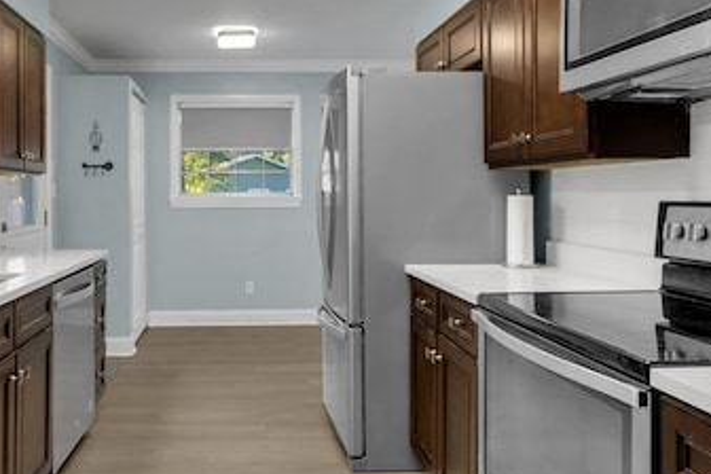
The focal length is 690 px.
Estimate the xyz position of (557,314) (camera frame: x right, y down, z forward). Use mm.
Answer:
(473, 183, 1749)

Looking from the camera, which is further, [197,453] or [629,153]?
[197,453]

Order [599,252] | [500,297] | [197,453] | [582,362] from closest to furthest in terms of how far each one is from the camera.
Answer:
[582,362]
[500,297]
[599,252]
[197,453]

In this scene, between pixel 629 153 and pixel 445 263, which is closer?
pixel 629 153

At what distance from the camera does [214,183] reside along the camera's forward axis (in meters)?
6.45

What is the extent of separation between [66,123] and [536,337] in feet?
14.5

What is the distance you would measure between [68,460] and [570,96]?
254 cm

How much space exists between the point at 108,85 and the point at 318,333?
108 inches

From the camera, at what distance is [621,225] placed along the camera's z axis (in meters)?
2.49

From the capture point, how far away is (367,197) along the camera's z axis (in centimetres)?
294

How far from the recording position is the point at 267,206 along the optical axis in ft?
21.2

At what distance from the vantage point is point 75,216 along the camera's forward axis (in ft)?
16.8

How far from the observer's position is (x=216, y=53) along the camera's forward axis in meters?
5.98

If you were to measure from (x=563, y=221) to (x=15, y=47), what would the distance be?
2.57 meters

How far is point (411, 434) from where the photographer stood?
9.99 ft

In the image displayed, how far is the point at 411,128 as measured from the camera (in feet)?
9.74

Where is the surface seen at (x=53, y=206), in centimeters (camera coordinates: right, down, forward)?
(-230, -23, 495)

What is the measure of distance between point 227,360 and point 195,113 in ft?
8.40

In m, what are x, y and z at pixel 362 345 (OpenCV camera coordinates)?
(0.02, 0.47, 3.01)

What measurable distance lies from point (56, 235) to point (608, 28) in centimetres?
429

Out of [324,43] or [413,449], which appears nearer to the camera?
[413,449]

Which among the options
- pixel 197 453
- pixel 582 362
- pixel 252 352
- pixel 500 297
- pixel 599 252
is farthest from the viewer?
pixel 252 352

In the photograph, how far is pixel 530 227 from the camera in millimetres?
2898
